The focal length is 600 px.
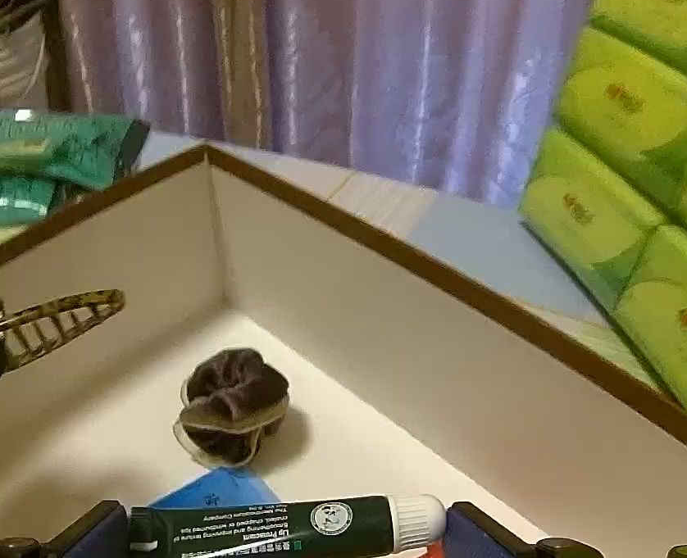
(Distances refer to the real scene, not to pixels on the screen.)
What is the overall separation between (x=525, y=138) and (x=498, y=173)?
0.115 metres

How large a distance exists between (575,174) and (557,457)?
0.768ft

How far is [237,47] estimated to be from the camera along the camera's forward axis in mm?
1325

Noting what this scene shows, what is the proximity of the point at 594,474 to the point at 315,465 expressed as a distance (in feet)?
0.459

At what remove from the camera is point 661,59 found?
0.330m

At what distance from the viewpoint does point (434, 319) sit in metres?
0.262

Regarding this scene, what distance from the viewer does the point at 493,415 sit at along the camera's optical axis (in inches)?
10.32

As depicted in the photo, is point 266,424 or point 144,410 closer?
point 266,424

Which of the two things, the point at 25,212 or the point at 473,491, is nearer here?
the point at 473,491

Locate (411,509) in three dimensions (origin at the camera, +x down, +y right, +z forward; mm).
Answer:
(50, 16, 128)

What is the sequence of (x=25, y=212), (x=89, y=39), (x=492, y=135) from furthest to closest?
(x=89, y=39)
(x=492, y=135)
(x=25, y=212)

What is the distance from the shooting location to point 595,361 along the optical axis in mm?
211

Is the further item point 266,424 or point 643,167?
point 643,167

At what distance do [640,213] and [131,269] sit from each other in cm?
30.8

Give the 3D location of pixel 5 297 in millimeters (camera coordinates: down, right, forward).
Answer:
(5, -162, 264)

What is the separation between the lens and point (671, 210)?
33.7 cm

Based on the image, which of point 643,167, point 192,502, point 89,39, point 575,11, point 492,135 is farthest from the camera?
point 89,39

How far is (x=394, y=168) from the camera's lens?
57.32 inches

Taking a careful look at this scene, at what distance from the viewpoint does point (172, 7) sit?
4.286 ft

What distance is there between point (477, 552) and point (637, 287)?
0.974 ft

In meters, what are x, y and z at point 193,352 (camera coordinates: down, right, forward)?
(0.044, -0.090, 0.359)

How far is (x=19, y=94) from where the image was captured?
1.313m

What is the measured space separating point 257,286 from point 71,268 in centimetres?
10.9
